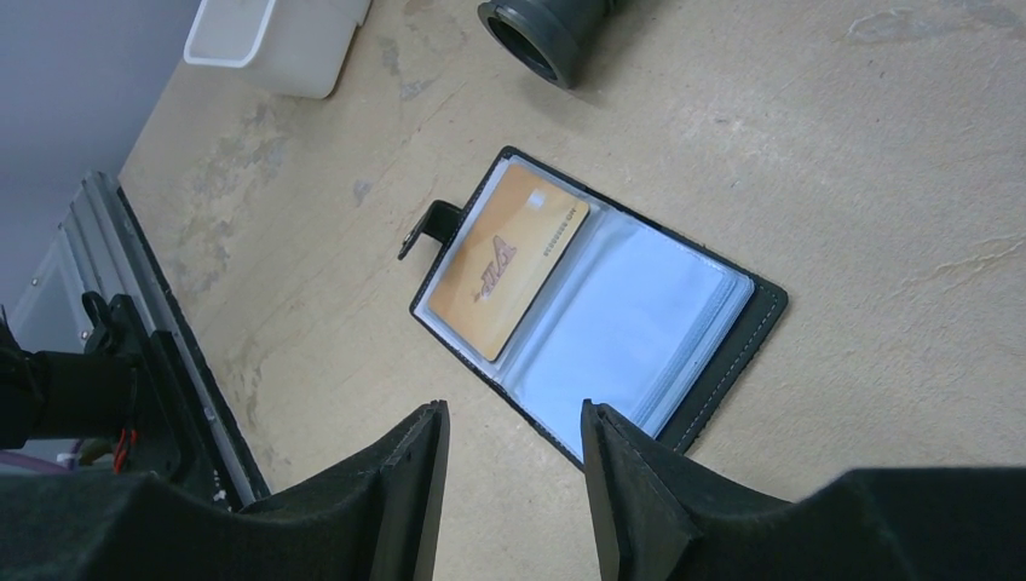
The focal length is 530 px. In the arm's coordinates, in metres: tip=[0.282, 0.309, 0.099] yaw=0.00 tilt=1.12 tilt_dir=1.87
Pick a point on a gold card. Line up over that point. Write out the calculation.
Gold card: at (529, 220)
Spot straight below the gripper: (623, 400)
Offset right in the picture ~ -0.041 m
Offset up in the picture ~ 0.085 m
Picture right, in the arm's axes = (cos(yaw), sin(yaw)) = (cos(0.00), sin(0.00)) = (1.000, 0.000)
Picture up, in the arm's axes = (-sin(yaw), cos(yaw)) = (0.000, 1.000)
Move = offset right * picture right + offset up * picture up = -0.041 * (1.000, 0.000) + 0.085 * (0.000, 1.000) = (-0.041, 0.085) m
Goal = tip + move = (0.282, 0.309) + (-0.041, 0.085) = (0.241, 0.394) m
Length of the move = sqrt((-0.041)**2 + 0.085**2) = 0.094 m
Already lined up (within 0.02 m)? 0.094 >= 0.02, so no
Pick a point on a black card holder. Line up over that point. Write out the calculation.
Black card holder: at (443, 218)
Spot straight below the gripper: (623, 400)
Offset right in the picture ~ -0.094 m
Offset up in the picture ~ 0.096 m
Picture right, in the arm's axes = (cos(yaw), sin(yaw)) = (cos(0.00), sin(0.00)) = (1.000, 0.000)
Picture up, in the arm's axes = (-sin(yaw), cos(yaw)) = (0.000, 1.000)
Move = offset right * picture right + offset up * picture up = -0.094 * (1.000, 0.000) + 0.096 * (0.000, 1.000) = (-0.094, 0.096) m
Goal = tip + move = (0.282, 0.309) + (-0.094, 0.096) = (0.188, 0.405) m
Length of the move = sqrt((-0.094)**2 + 0.096**2) = 0.134 m
Already lined up (within 0.02 m)? 0.134 >= 0.02, so no
